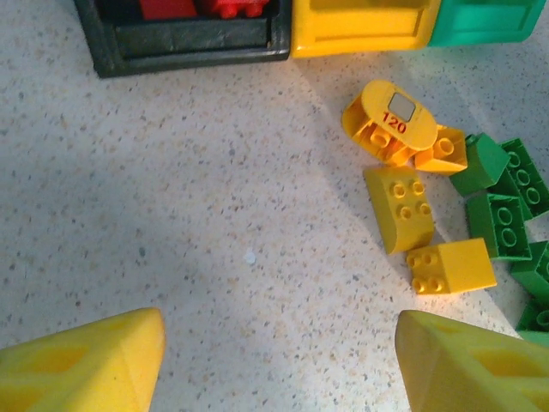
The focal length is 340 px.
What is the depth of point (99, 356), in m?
0.065
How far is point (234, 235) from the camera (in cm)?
21.0
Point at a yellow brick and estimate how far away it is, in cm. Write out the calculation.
Location: (399, 206)
Opposite edges: (390, 166), (413, 248)
Size in the image = √((413 - 390)² + (248 - 166)²) = 85 px
Real size ≈ 6.0 cm
Depth = focal length · real size / size in the image = 340 · 6.0 / 85 = 24.0 cm
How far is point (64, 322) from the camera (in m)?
0.173
